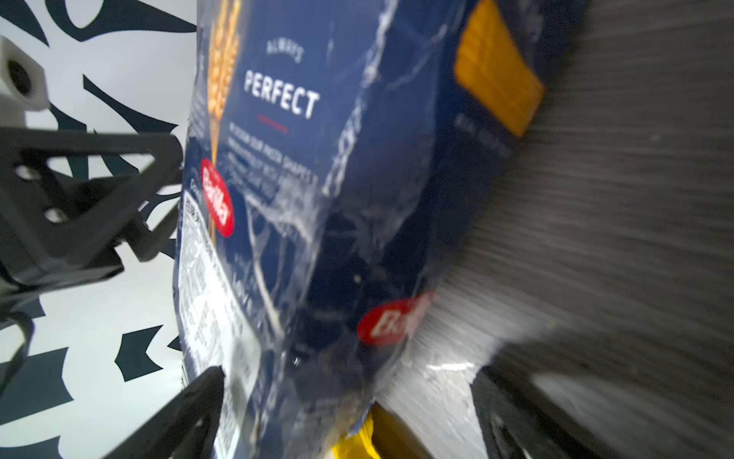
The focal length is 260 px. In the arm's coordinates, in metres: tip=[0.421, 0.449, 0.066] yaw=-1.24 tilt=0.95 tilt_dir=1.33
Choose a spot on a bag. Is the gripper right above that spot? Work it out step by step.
Bag: pixel (363, 109)
Going straight down, the gripper lands at: (348, 379)
Offset right in the picture ≈ 0.038 m
Offset up in the picture ≈ 0.073 m
Picture right, in the arm's axes = (cos(yaw), sin(yaw)) = (cos(-1.24), sin(-1.24)) = (0.325, -0.946)
Picture up, in the arm's axes = (-sin(yaw), cos(yaw)) = (0.946, 0.325)
Move = offset right · picture right + offset up · picture up = 0.038 · (0.325, -0.946) + 0.073 · (0.946, 0.325) = (0.081, -0.012) m
Goal = tip + move = (0.421, 0.449) + (0.081, -0.012) = (0.502, 0.437) m
Length of the move = √(0.081² + (-0.012)²) = 0.082 m
Lined up (within 0.02 m)? 0.082 ≥ 0.02, so no
